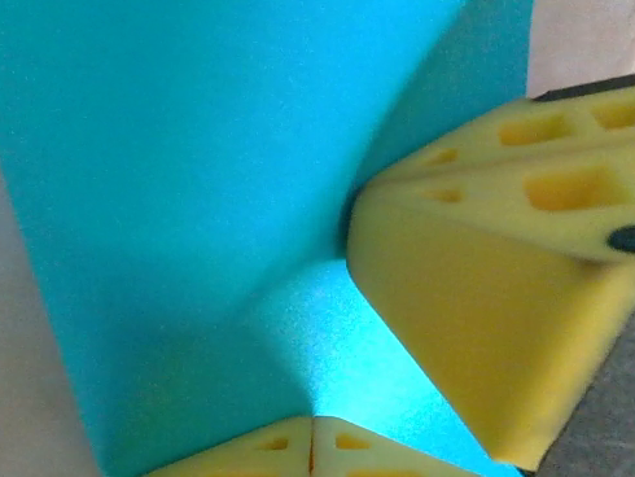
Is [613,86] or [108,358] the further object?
[613,86]

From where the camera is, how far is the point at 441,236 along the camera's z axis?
0.061m

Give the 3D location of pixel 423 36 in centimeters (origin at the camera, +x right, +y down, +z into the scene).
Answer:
(1.6, -3.0, 7.6)

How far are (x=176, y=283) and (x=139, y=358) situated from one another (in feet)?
0.037

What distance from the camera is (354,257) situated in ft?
0.255

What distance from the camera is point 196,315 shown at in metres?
0.066

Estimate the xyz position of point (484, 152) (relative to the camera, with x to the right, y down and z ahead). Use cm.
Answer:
(2.4, -1.2, 7.5)

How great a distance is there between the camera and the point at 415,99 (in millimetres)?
80

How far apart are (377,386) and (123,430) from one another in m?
0.053

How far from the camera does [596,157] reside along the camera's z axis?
0.063 meters

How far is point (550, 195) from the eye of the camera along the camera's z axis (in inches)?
2.56

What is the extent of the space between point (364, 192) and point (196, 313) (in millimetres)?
29

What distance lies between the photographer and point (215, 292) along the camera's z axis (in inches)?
2.62

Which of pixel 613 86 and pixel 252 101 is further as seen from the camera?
pixel 613 86

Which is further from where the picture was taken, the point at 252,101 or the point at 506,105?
the point at 506,105

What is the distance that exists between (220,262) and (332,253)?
0.020m

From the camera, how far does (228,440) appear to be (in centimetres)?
7.9

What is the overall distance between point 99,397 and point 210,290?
0.062ft

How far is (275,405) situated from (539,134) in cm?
6.1

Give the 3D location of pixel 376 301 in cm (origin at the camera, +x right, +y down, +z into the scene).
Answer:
(0.9, 0.9, 7.6)

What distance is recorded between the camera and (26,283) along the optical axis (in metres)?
0.052
